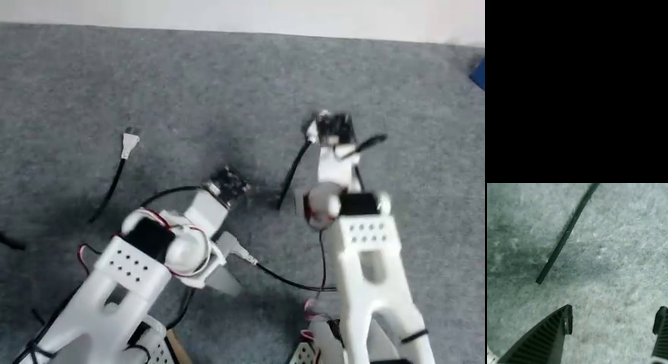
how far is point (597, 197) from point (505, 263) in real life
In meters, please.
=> 0.107
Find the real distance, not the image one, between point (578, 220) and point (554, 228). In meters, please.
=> 0.024
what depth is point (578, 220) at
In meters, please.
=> 0.175
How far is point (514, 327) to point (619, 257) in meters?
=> 0.118
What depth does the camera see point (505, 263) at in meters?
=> 0.177
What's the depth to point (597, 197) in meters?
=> 0.175
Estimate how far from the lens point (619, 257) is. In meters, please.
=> 0.171
